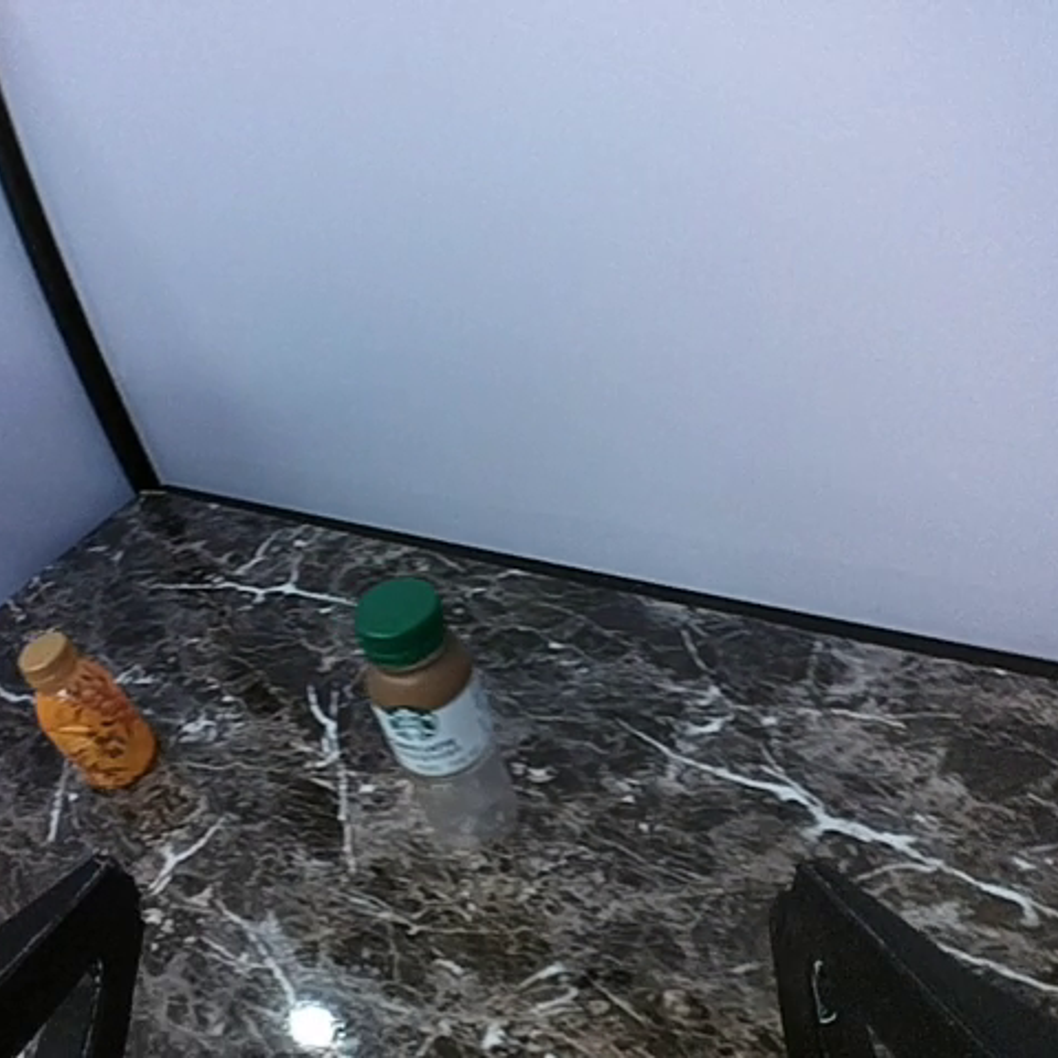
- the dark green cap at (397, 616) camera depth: 321 mm
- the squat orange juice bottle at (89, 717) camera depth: 457 mm
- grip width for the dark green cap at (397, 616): 38 mm
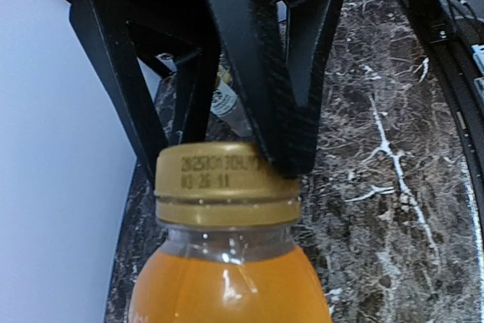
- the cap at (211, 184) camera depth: 60 mm
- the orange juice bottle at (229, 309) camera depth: 57 mm
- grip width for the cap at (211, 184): 18 mm
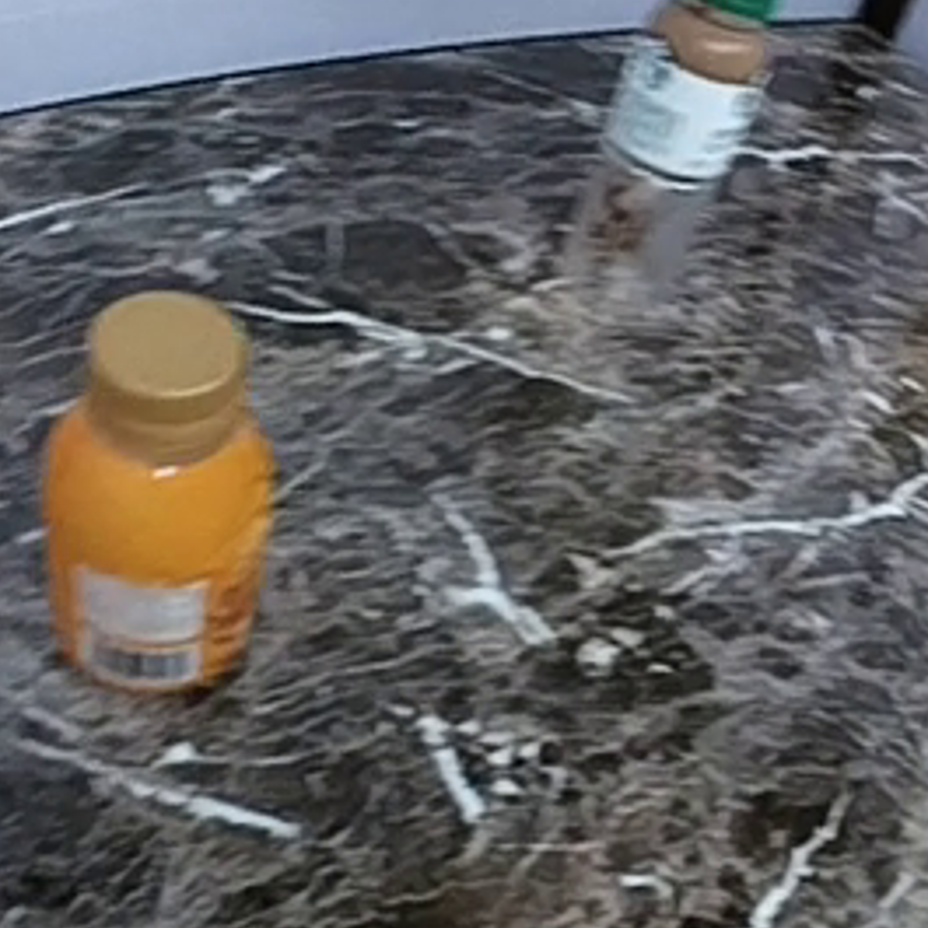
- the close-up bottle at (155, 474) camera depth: 291 mm
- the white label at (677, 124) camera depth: 454 mm
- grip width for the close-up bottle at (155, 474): 60 mm
